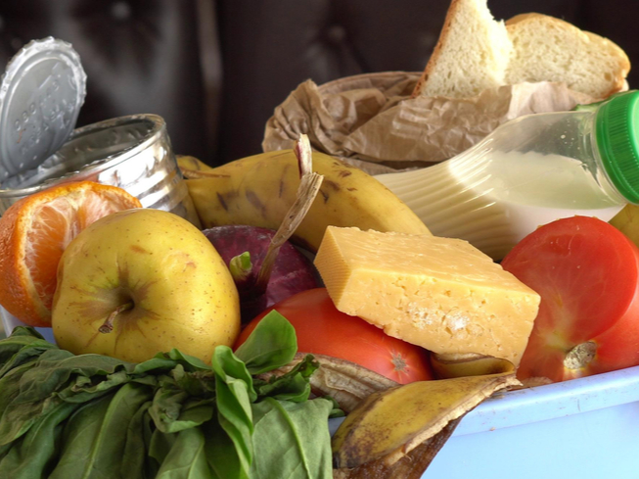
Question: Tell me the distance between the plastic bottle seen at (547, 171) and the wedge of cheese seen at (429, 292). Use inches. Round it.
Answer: That's roughly 6 inches.

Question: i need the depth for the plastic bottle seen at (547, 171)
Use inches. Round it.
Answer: The depth is 27 inches.

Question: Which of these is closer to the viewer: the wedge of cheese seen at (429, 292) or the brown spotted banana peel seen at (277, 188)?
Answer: The wedge of cheese is nearer the lens.

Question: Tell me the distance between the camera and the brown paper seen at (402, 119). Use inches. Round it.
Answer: The brown paper seen at (402, 119) sits about 30 inches away.

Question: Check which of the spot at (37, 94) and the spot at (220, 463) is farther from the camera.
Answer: The more distant is the spot at (37, 94).

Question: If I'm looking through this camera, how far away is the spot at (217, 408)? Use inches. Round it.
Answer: 21 inches or so.

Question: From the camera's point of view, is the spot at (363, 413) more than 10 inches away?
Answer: Yes.

